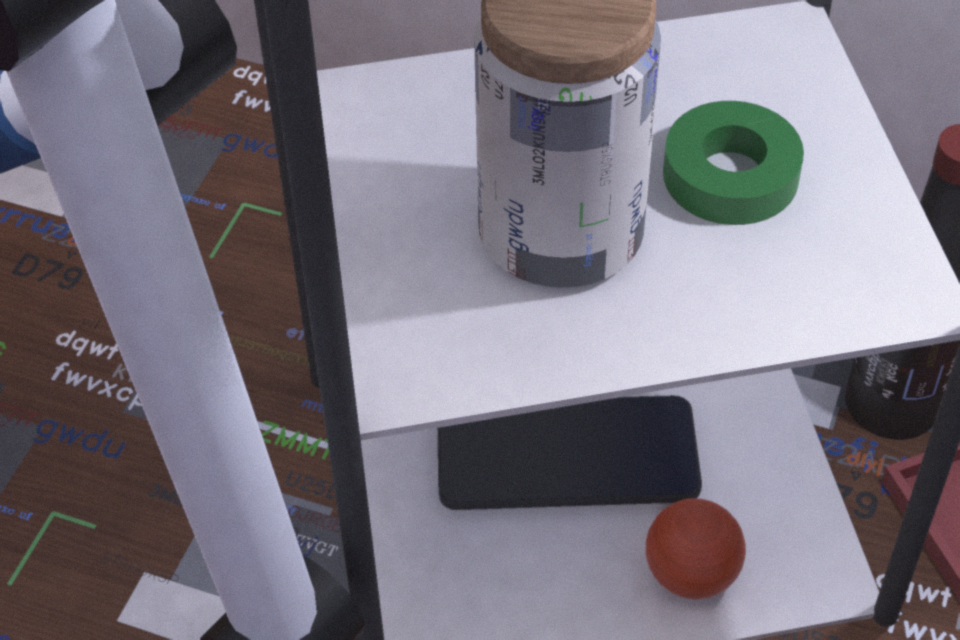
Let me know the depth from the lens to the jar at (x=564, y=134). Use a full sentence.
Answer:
In this image, the depth of the jar at (x=564, y=134) is roughly 72 cm.
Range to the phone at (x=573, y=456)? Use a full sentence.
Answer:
Seen from the camera, the phone at (x=573, y=456) lies at a depth of 105 cm.
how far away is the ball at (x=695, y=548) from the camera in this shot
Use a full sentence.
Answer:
The camera sees the ball at (x=695, y=548) at a depth of 96 cm.
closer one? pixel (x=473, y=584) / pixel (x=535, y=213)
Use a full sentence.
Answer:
Comparing how far pixel (x=473, y=584) and pixel (x=535, y=213) are from the camera, the nearer is pixel (x=535, y=213).
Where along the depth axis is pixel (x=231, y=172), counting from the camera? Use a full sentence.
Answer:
From the viewpoint of this photo, pixel (x=231, y=172) is 123 cm away.
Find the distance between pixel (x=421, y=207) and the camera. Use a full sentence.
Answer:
Relative to the camera, pixel (x=421, y=207) sits at a depth of 84 cm.
